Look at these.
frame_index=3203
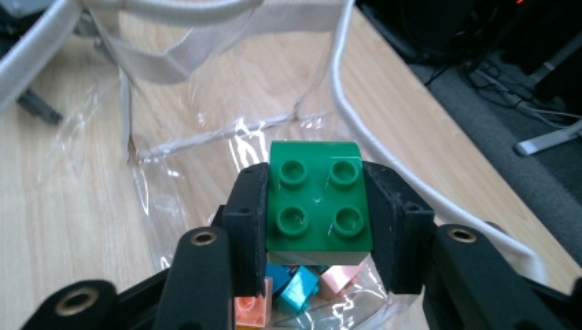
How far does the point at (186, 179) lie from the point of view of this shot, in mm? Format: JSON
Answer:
{"estimate_mm": 307}
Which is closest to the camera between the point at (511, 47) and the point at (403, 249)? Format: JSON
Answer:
{"estimate": "point at (403, 249)"}
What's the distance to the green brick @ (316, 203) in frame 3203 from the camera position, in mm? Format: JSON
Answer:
{"estimate_mm": 90}
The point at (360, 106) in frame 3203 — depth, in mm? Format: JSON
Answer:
{"estimate_mm": 416}
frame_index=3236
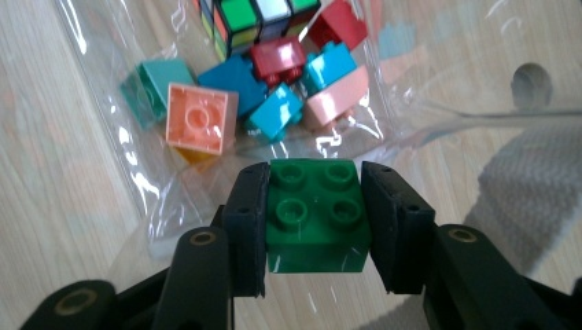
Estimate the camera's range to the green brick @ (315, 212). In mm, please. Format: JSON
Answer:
{"estimate_mm": 91}
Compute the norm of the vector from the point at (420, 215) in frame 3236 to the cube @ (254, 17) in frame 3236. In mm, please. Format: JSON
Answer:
{"estimate_mm": 131}
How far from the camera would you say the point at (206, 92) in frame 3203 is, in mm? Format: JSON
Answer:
{"estimate_mm": 375}
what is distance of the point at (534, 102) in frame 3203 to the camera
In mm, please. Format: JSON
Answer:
{"estimate_mm": 1653}
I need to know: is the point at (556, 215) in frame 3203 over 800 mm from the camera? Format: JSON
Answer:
{"estimate": true}
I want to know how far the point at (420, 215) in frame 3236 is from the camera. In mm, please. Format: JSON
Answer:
{"estimate_mm": 69}
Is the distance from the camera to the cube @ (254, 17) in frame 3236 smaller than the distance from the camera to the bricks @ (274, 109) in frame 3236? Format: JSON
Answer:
{"estimate": true}
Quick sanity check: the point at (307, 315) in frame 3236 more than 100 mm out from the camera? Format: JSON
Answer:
{"estimate": true}
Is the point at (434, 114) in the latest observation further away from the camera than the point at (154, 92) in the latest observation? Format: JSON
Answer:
{"estimate": true}
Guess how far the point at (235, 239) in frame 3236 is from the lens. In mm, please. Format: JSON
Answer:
{"estimate_mm": 71}
